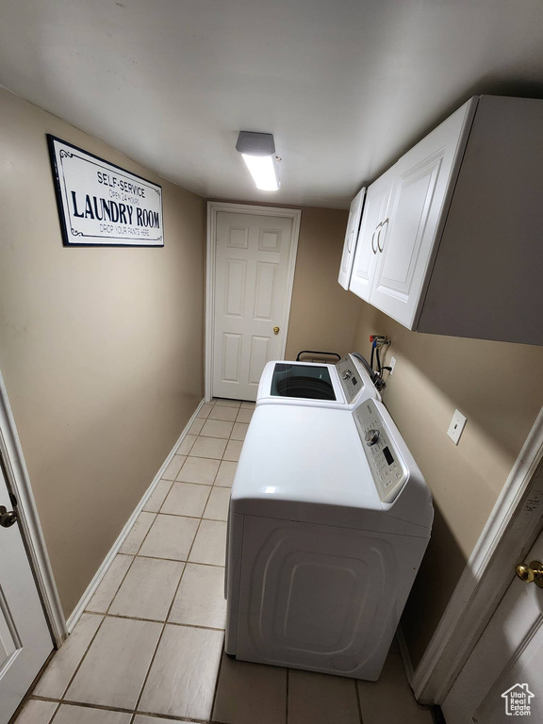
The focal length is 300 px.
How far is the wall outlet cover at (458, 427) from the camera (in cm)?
115.7
